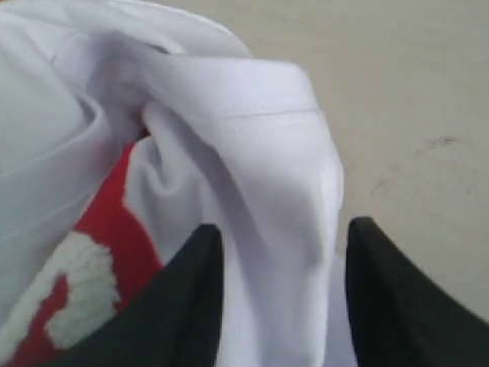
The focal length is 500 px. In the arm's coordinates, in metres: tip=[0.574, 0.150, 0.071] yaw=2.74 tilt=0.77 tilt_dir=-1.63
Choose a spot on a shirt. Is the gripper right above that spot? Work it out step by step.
Shirt: pixel (232, 133)
Where the gripper would land: (308, 270)
Offset right in the image ≈ -0.017 m
Offset up in the image ≈ 0.035 m
Image right, in the arm's axes = (cos(yaw), sin(yaw)) = (cos(2.74), sin(2.74)) = (-0.920, 0.391)
Image up, in the arm's axes = (-sin(yaw), cos(yaw)) = (-0.391, -0.920)
Move = offset right × image right + offset up × image up = -0.017 × (-0.920, 0.391) + 0.035 × (-0.391, -0.920) = (0.002, -0.039) m
Goal = tip + move = (0.574, 0.150) + (0.002, -0.039) = (0.576, 0.111) m
Length of the move = √(0.002² + (-0.039)²) = 0.039 m
Lined up (within 0.02 m)? 0.039 ≥ 0.02, so no
